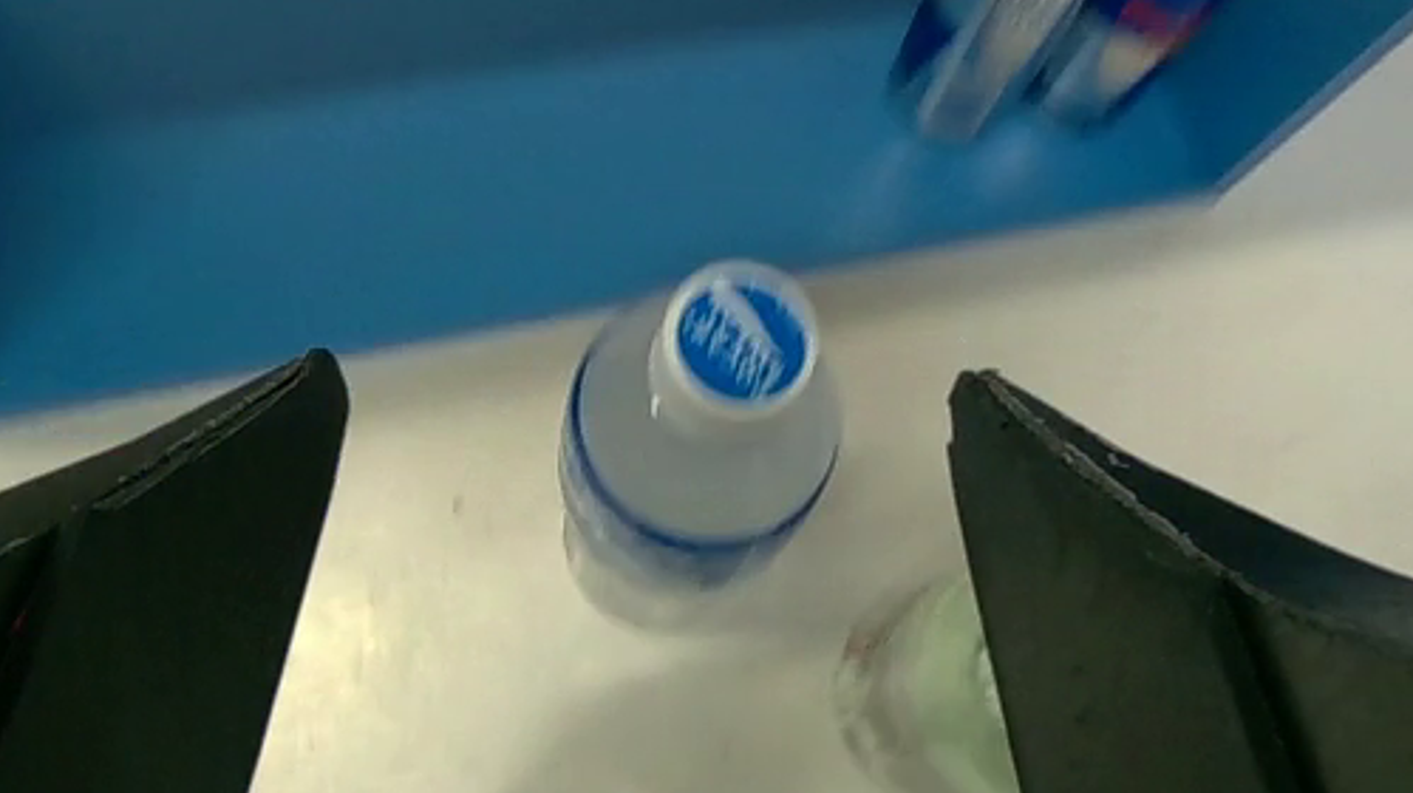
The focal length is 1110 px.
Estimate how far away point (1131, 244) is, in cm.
46.3
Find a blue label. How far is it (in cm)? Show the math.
Position in the image: (743, 344)
Endpoints: (678, 341), (805, 341)
Size in the image = 805 - 678 = 127 px
Real size: about 2.4 cm
Distance from the camera = focal length * real size / size in the image = 1110 * 2.4 / 127 = 21.0 cm
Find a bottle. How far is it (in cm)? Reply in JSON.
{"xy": [700, 443], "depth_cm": 21.6}
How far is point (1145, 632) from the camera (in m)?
0.086
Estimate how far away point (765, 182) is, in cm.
44.5
